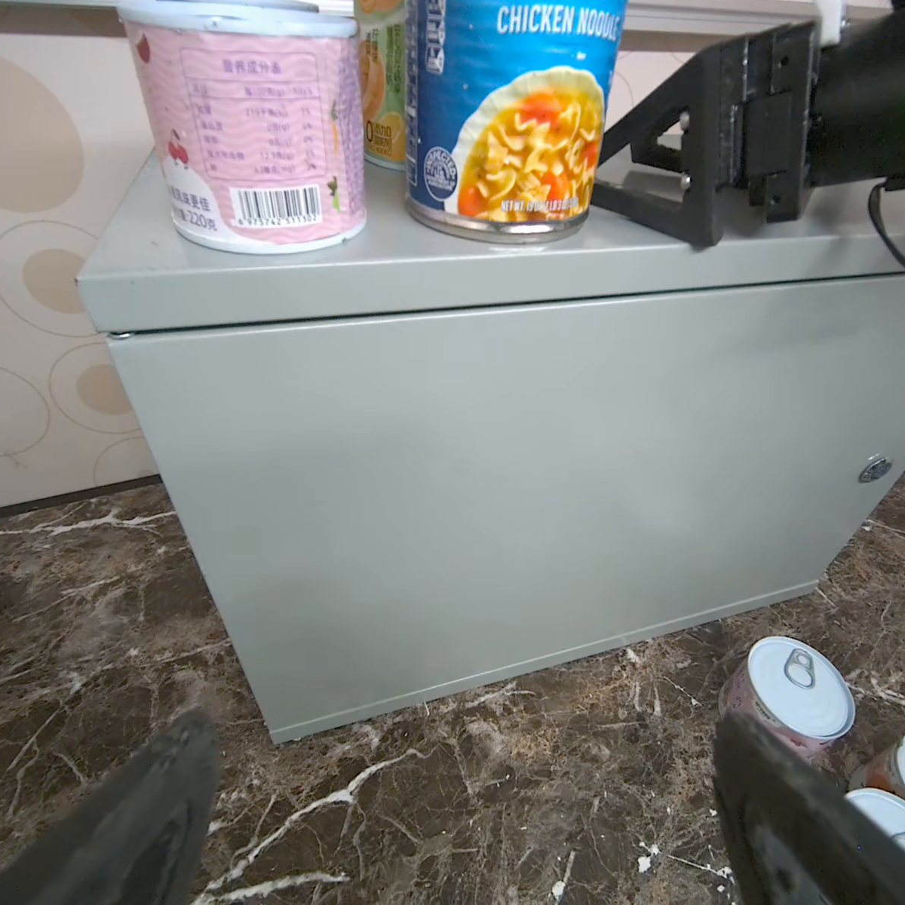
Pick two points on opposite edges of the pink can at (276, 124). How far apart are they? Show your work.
Actual span ≈ 6.7 cm
Opposite edges: (153, 130), (359, 120)
Apparent span = sqrt((359 - 153)^2 + (130 - 120)^2) = 206 px
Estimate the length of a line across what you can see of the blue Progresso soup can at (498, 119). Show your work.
Actual span ≈ 7.5 cm
Opposite edges: (407, 118), (604, 121)
Apparent span = sqrt((604 - 407)^2 + (121 - 118)^2) = 197 px
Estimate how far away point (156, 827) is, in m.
0.076
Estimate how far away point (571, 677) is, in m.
0.444
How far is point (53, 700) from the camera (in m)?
0.402
